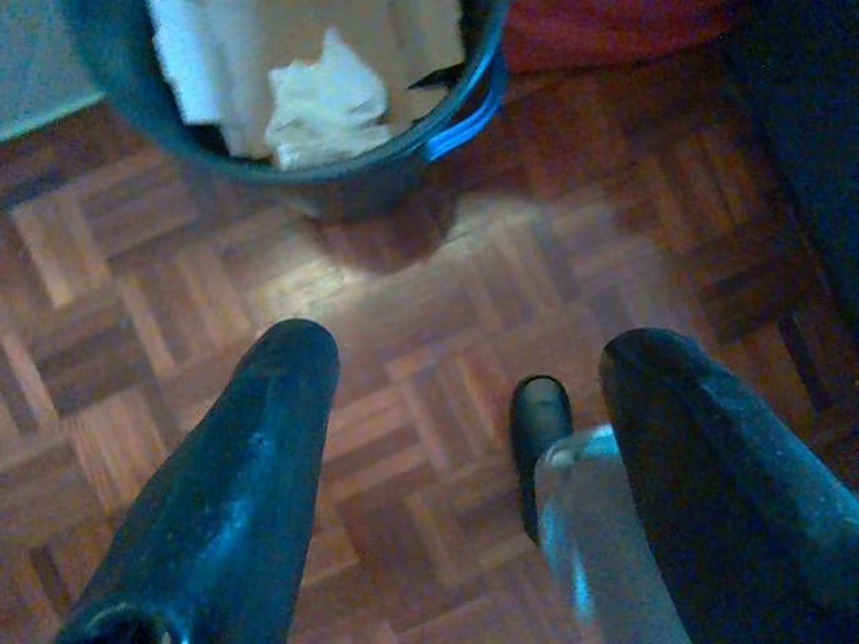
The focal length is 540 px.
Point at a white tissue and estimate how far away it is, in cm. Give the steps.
Position in the image: (332, 99)
Edges: (271, 147), (374, 72)
Size in the image = sqrt((374 - 271)^2 + (147 - 72)^2) = 127 px
Real size ≈ 11.1 cm
Depth = focal length * real size / size in the image = 540 * 11.1 / 127 = 47.2 cm
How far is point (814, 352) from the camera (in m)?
0.642
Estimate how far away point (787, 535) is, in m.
0.056
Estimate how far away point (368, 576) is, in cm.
63.6
